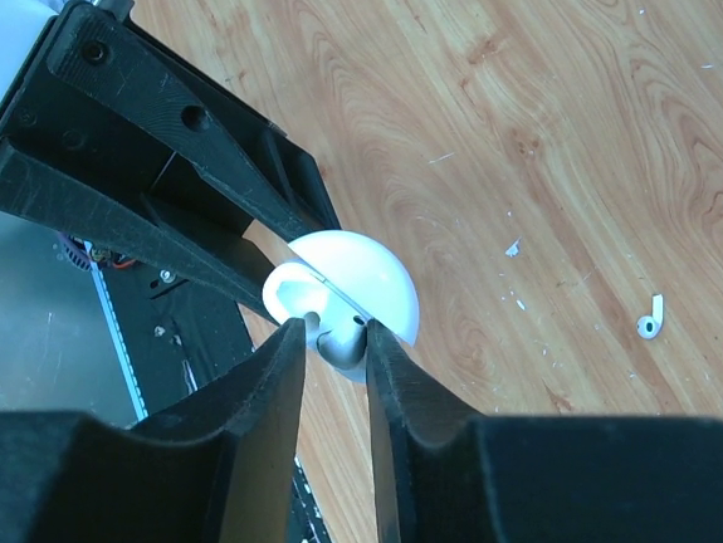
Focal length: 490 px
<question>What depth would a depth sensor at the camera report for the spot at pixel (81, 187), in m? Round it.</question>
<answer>0.16</answer>
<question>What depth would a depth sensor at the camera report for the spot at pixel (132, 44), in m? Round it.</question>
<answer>0.14</answer>
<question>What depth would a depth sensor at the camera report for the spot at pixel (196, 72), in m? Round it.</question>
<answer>0.17</answer>
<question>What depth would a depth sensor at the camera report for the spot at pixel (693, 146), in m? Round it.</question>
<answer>0.35</answer>
